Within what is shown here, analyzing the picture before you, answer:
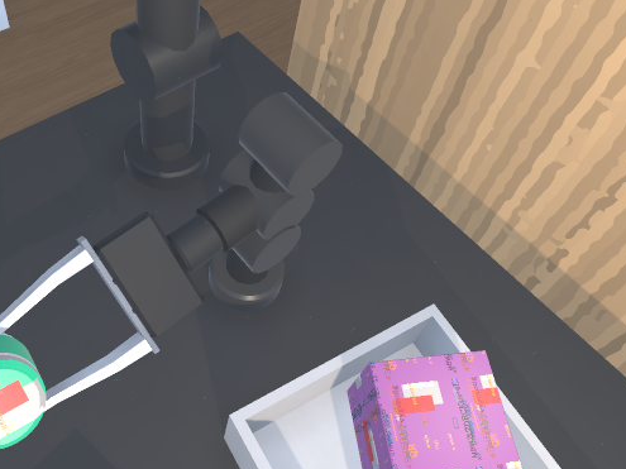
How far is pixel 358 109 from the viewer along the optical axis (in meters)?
1.18

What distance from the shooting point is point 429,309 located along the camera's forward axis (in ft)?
2.43

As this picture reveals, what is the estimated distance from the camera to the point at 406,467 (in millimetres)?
567

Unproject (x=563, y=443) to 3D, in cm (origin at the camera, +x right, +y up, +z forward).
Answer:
(27.8, -23.2, 76.8)

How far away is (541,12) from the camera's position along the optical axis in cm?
82.2

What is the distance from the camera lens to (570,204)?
0.95 m

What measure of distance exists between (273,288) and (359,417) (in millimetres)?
187

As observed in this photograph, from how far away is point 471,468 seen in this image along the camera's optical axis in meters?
0.58

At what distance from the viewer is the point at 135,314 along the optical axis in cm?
60.8

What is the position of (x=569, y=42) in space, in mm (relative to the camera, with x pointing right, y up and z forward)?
(316, 238, 818)

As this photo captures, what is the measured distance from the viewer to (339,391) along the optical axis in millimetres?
747
